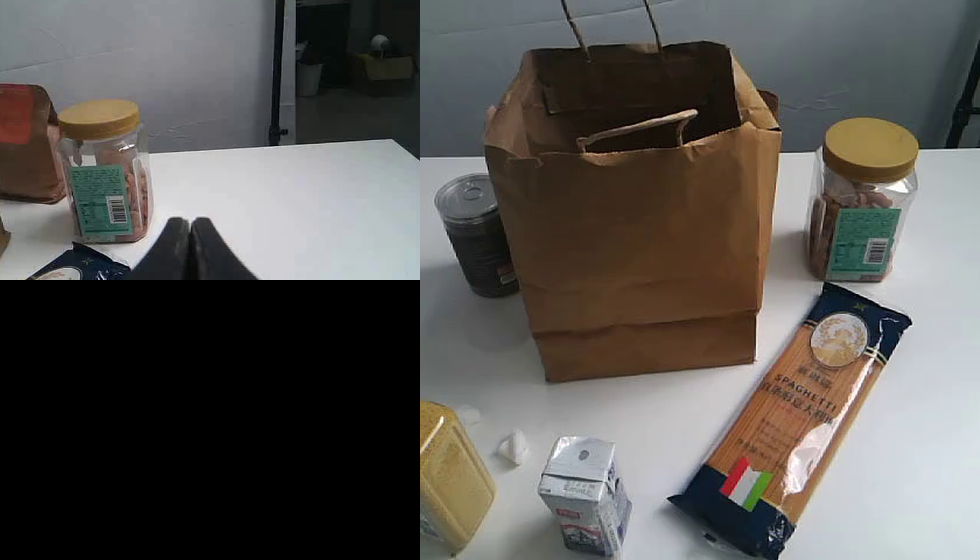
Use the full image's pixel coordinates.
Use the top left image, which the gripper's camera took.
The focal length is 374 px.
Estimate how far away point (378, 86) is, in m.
3.389
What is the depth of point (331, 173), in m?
0.599
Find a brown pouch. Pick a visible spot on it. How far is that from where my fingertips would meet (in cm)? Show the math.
Where the fingertips would meet: pixel (189, 263), depth ≈ 12.0 cm
Brown pouch: pixel (18, 140), depth ≈ 55.7 cm
Ahead = object depth - fingertip depth = 55.7 - 12.0 = 43.7 cm
Right of the fingertips ≈ -24.6 cm
Down from the fingertips ≈ -6.0 cm
Straight-line distance = √(ahead² + right² + down²) = √(43.7² + (-24.6)² + (-6.0)²) = 50.5 cm
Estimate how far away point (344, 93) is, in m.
3.521
